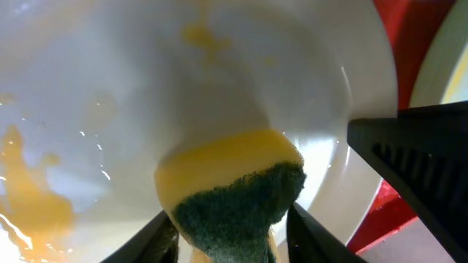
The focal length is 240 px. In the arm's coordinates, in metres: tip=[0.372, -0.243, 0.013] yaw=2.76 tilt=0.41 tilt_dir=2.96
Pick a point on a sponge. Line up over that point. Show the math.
Sponge: pixel (234, 194)
Spot straight below the gripper: (232, 215)
Offset right in the picture ≈ -0.005 m
Offset up in the picture ≈ 0.022 m
Picture right, in the arm's axes = (cos(yaw), sin(yaw)) = (cos(2.76), sin(2.76)) = (-0.928, 0.372)
Picture up, in the arm's axes = (-sin(yaw), cos(yaw)) = (-0.372, -0.928)
Move = offset right * picture right + offset up * picture up = -0.005 * (-0.928, 0.372) + 0.022 * (-0.372, -0.928) = (-0.004, -0.022) m
Target = tip + move = (0.372, -0.243) + (-0.004, -0.022) = (0.368, -0.265) m
Length of the move = sqrt((-0.004)^2 + (-0.022)^2) = 0.022 m
Lined up already (within 0.02 m)? 0.022 >= 0.02, so no
